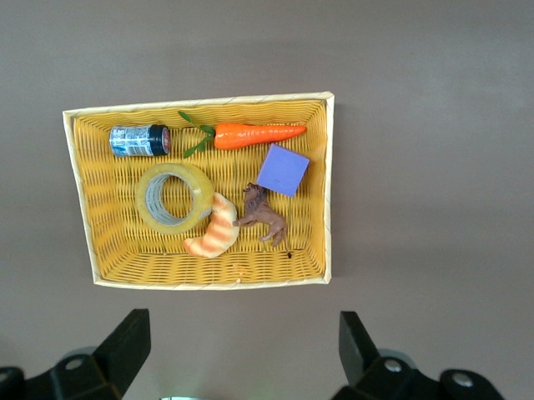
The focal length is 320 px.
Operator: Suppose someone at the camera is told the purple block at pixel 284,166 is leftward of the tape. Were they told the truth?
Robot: No.
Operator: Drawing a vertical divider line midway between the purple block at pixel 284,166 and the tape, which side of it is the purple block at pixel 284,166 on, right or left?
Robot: Right.
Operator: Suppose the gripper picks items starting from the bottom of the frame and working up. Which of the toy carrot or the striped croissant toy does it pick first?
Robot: The striped croissant toy.
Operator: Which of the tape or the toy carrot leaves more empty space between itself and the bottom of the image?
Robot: The toy carrot.
